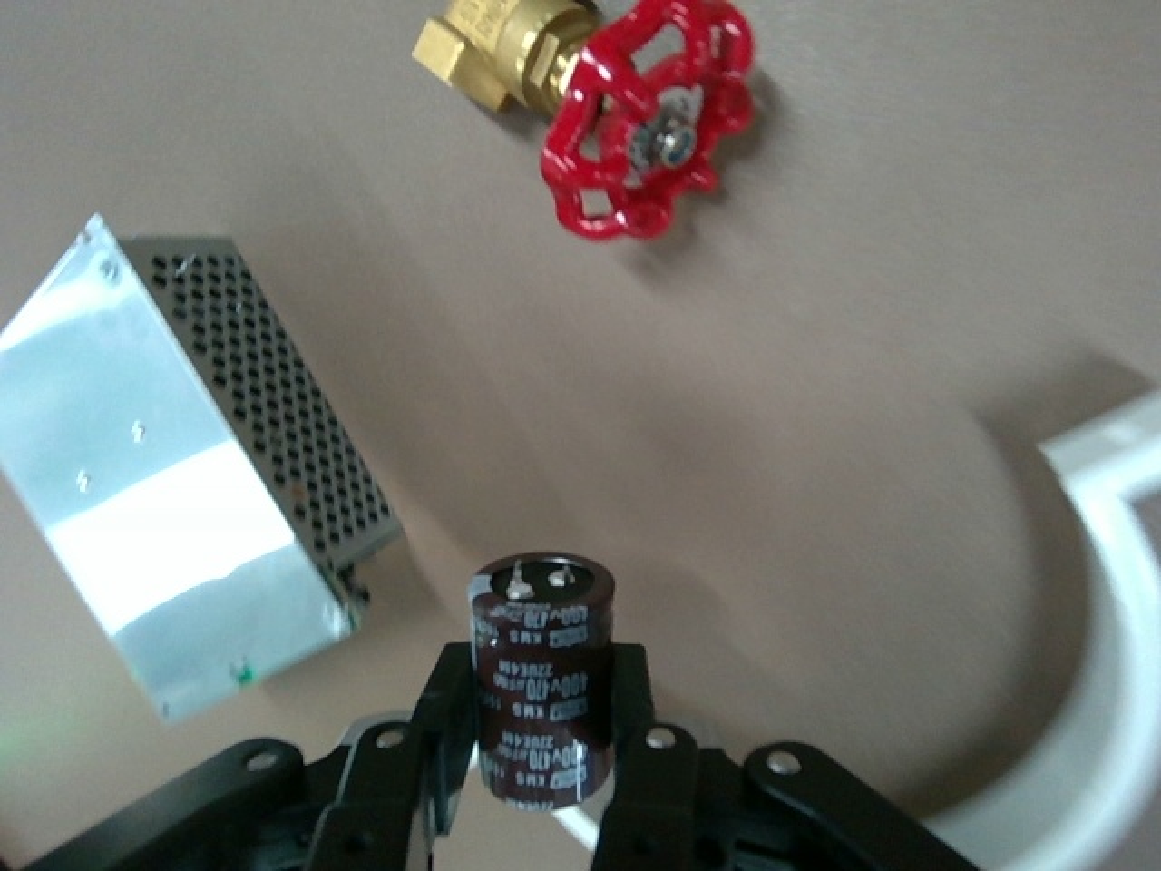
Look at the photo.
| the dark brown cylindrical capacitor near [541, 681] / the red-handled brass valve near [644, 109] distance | 10.7cm. |
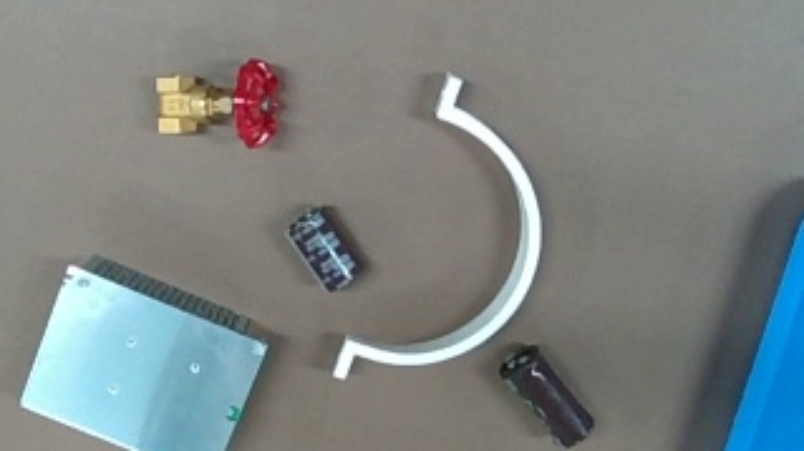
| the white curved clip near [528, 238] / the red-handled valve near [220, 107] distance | 20.1cm. |
